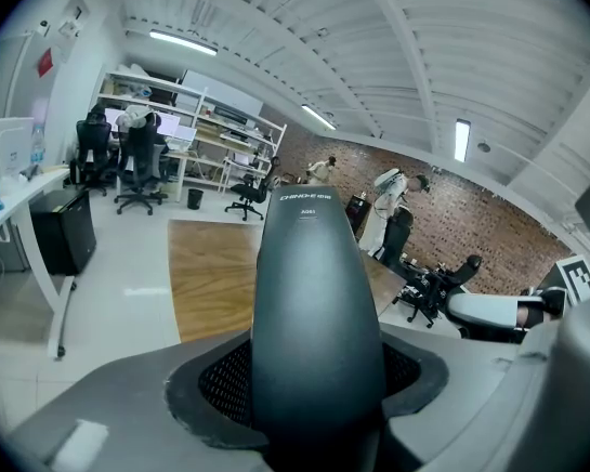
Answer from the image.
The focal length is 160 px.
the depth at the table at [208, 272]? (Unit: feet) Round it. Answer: About 1 ft.
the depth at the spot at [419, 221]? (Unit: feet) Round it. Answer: About 9 ft.
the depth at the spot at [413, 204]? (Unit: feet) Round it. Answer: About 9 ft.
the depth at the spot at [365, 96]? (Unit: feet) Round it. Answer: About 7 ft.
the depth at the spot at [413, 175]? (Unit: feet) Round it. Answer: About 9 ft.
